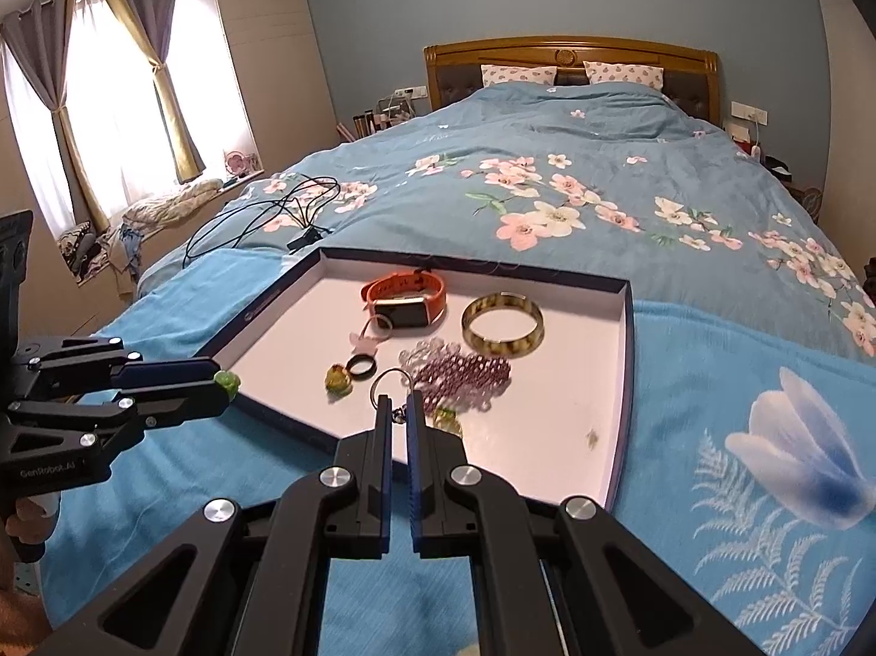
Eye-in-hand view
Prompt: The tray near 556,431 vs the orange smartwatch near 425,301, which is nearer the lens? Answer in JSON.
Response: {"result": "tray"}

